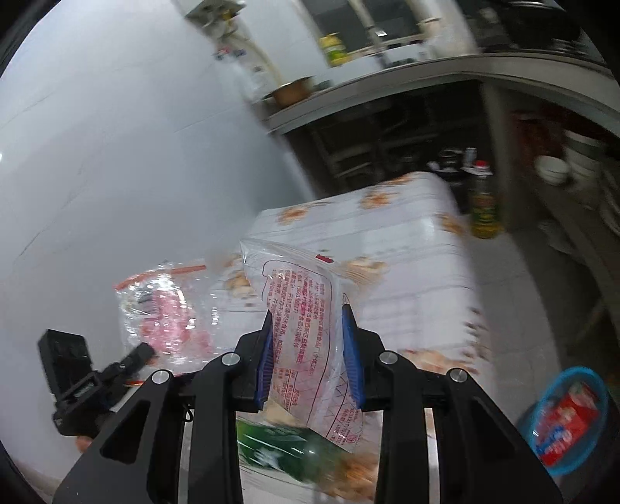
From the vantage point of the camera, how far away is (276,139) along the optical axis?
109.7 cm

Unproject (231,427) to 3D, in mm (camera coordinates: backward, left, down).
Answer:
(-50, 20, 46)

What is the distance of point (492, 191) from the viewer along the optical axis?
2.429 feet

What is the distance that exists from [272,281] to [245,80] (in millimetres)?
1089

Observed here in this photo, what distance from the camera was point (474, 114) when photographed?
94.3 centimetres

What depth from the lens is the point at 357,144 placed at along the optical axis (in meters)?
1.425

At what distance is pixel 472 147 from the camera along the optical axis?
39.64 inches

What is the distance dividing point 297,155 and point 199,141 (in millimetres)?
634

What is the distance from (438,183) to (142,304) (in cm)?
70.6

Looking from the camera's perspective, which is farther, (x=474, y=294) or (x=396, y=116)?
(x=396, y=116)

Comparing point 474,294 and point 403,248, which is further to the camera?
point 403,248

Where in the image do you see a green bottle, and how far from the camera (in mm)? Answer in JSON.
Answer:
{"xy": [279, 450], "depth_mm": 182}

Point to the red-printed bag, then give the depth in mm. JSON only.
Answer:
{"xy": [302, 302], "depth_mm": 103}

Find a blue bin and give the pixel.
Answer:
(599, 388)

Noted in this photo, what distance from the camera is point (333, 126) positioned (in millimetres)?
1386

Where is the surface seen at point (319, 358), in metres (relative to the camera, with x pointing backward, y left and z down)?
(-0.097, -0.005, 0.044)

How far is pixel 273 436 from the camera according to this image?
0.198 metres

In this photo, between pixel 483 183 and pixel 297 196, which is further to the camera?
pixel 297 196

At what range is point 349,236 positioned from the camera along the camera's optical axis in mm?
527

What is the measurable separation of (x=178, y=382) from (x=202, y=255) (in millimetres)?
625
